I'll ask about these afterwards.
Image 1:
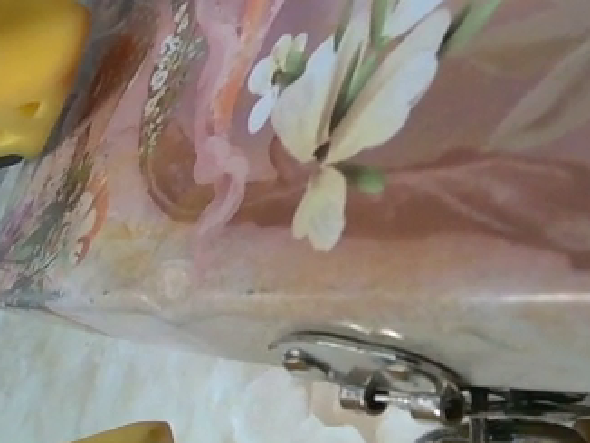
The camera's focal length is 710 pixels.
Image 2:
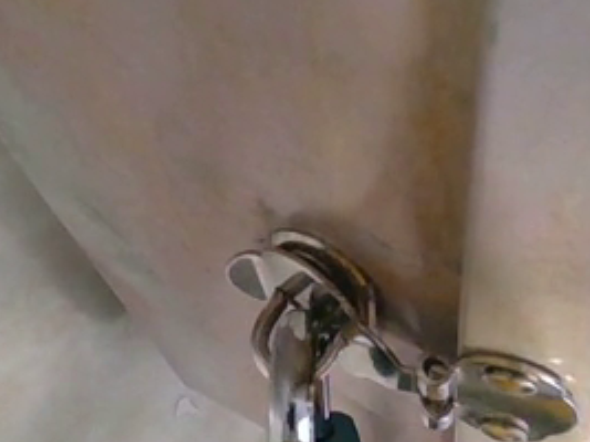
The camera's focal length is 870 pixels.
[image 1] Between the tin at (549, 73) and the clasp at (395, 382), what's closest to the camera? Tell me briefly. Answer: The tin is the nearer one.
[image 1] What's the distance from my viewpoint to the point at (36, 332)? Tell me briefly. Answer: Roughly 40.2 centimeters.
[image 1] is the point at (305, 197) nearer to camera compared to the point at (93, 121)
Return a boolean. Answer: true
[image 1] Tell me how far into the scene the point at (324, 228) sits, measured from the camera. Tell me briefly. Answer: 6.3 centimeters, roughly.
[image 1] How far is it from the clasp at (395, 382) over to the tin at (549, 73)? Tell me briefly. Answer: ~3.5 centimeters
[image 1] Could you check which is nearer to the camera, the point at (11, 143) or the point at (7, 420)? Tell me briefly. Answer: The point at (11, 143) is closer to the camera.
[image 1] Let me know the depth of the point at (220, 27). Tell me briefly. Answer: The depth is 10.1 centimeters.
